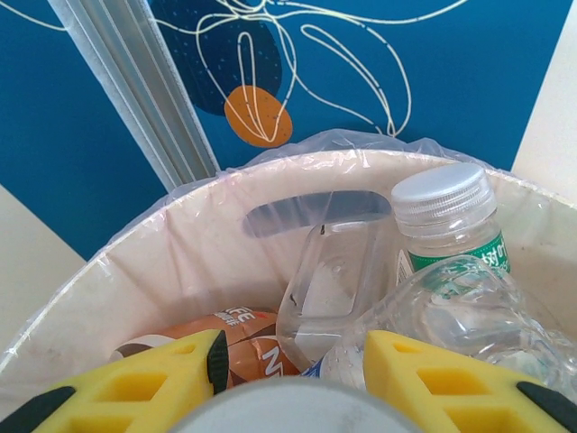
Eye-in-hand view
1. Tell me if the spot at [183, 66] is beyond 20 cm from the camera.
Yes
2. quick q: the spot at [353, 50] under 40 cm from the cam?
Yes
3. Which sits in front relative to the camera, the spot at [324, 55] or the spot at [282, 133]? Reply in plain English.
The spot at [324, 55] is closer to the camera.
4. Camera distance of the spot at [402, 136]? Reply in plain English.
About 25.0 cm from the camera.
